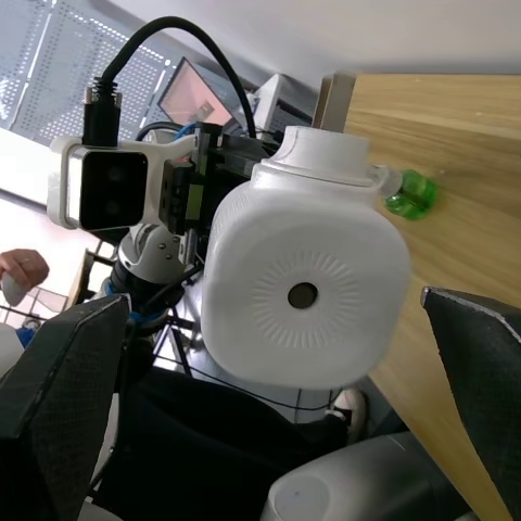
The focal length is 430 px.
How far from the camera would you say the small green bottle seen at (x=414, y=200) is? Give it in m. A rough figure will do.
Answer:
That's 0.40m.
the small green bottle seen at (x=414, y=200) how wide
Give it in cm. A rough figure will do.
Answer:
It measures about 4cm.
